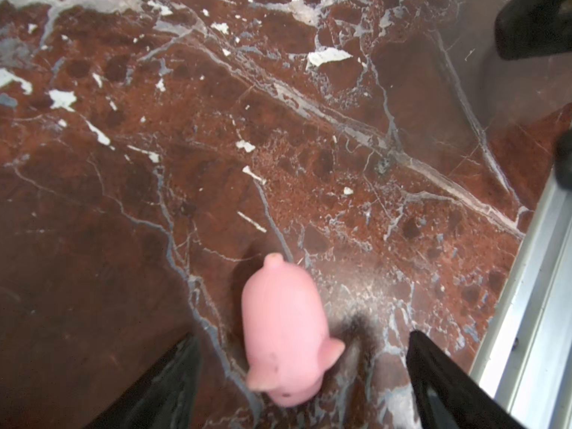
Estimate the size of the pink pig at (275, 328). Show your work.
Real size ≈ 3.6 cm
Endpoints: (242, 307), (333, 364)
Size in pixels = √((333 - 242)² + (364 - 307)²) = 107 px
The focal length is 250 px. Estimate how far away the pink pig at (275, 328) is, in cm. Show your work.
Depth = focal length × real size / size in pixels = 250 × 3.6 / 107 = 8.4 cm
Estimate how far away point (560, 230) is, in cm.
15.1
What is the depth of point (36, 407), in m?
0.085
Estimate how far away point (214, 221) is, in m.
0.112
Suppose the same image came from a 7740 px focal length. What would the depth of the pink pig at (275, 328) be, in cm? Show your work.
Depth = focal length × real size / size in pixels = 7740 × 3.6 / 107 = 260.4 cm
